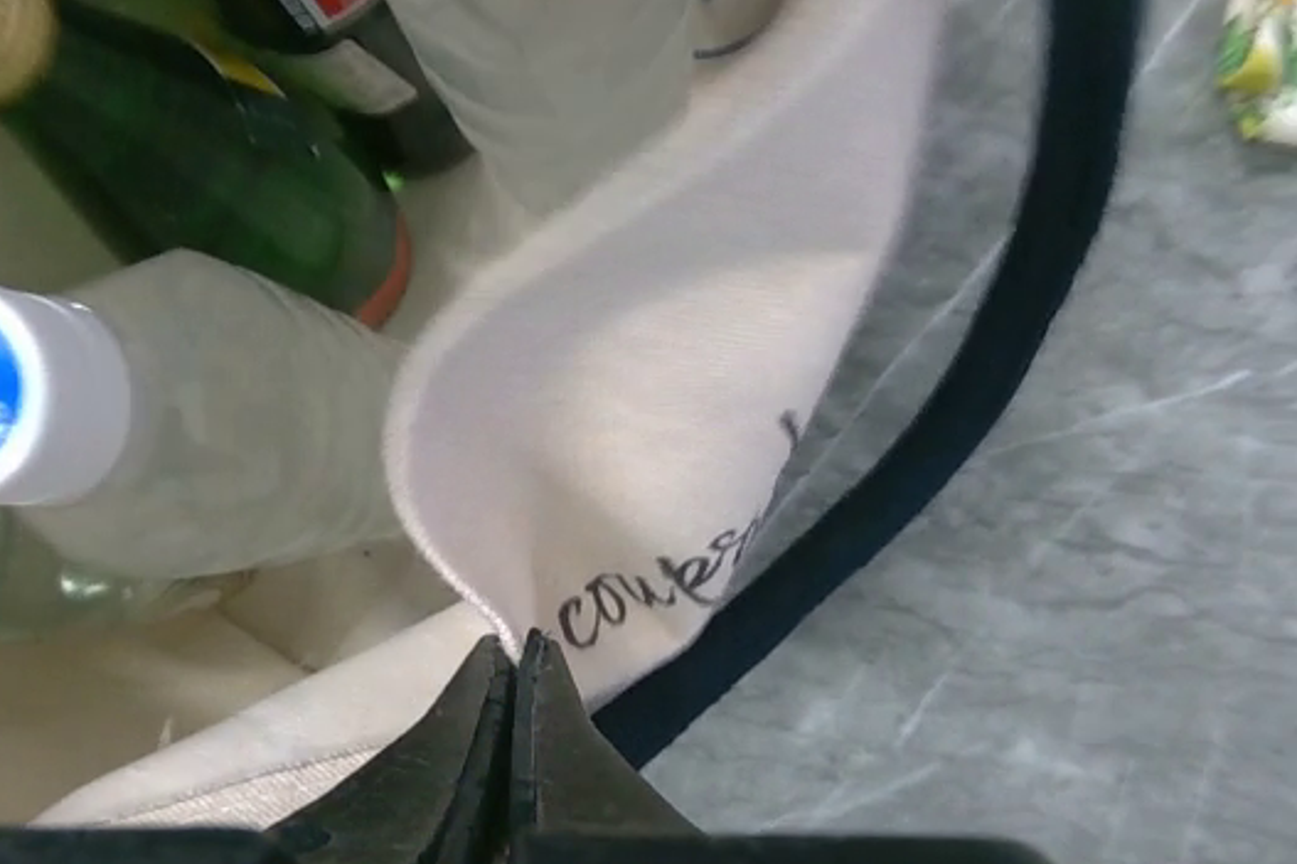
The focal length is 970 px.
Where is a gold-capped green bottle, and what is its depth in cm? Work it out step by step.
Position in the image: (175, 146)
Endpoints: (80, 207), (161, 34)
Span in the image = √((161 - 80)² + (207 - 34)²) = 191 px
True span ≈ 4.1 cm
Distance from the camera = focal length × true span / span in the image = 970 × 4.1 / 191 = 20.8 cm
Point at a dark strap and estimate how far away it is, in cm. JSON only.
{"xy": [946, 417], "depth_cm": 30.9}
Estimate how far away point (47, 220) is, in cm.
23.2
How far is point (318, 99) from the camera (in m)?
0.247
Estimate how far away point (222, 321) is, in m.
0.170
